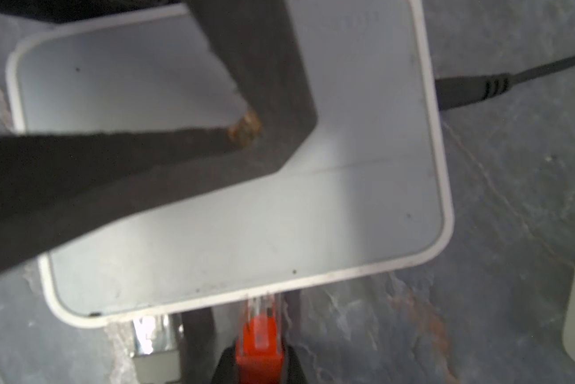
If every pixel's x were replaced by width minus x, which side would the grey plug at (155, 344) land on, right or left?
Right.

For a viewer looking at a mirror reflection of this photo, which item sits on the left-hand side, the white switch at (356, 216) or the orange plug at (259, 327)?
The white switch.

To make space for a caption beside the orange plug at (259, 327), away from the grey plug at (155, 344), should the image be padded on the left or right edge?
Right.

